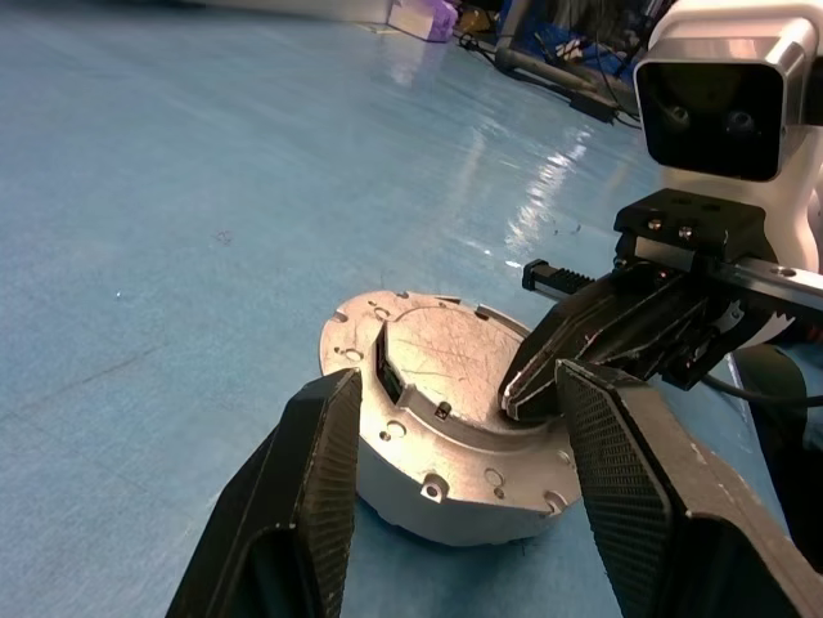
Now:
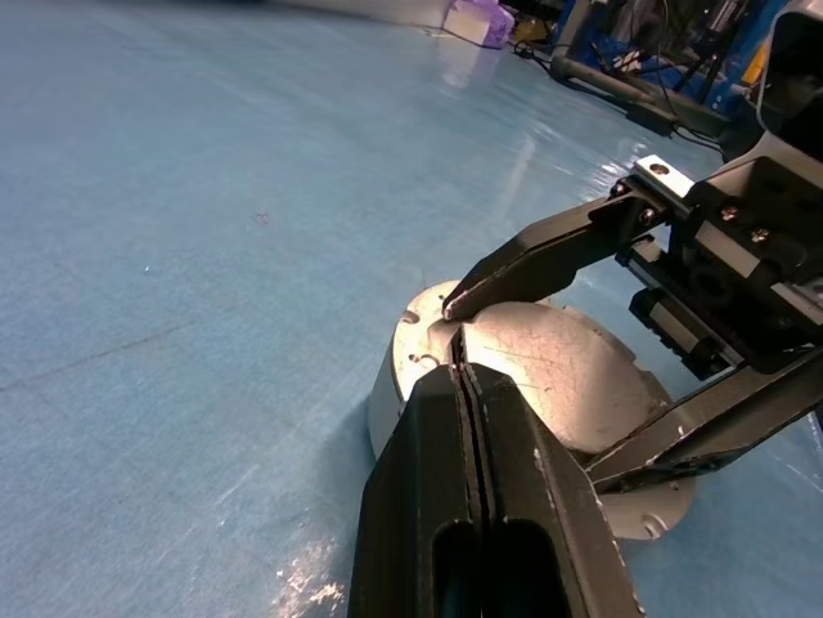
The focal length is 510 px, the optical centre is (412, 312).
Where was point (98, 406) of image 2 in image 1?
[88, 428]
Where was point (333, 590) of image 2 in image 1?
hidden
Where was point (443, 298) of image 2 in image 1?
moved
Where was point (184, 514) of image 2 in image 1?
[179, 518]
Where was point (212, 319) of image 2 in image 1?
[186, 338]
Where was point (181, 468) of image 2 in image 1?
[172, 477]
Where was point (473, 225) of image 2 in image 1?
[426, 227]
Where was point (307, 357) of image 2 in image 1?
[278, 366]
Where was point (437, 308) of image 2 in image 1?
moved
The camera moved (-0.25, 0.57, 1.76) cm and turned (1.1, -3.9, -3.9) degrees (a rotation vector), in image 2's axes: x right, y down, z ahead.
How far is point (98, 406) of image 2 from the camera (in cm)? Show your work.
Same point in image 1: (88, 428)
Lens distortion: small
Without the rotation = (88, 428) rotated by (-1.1, 3.9, 3.9) degrees = (127, 413)
Shift in x = 127 - 98 = 29 px
Pixels from centre = 127 - 412 = -285 px
Depth = (focal length * move right - pixels from centre * move ahead) / shift = (510 * (-0.25) - (-285) * 1.76) / 29 = (-127.5 - (-501.6)) / 29 = 374.1 / 29 = 12.9 cm
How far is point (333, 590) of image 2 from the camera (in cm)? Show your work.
Same point in image 1: hidden, so can't triangulate
Depth: about 12.0 cm
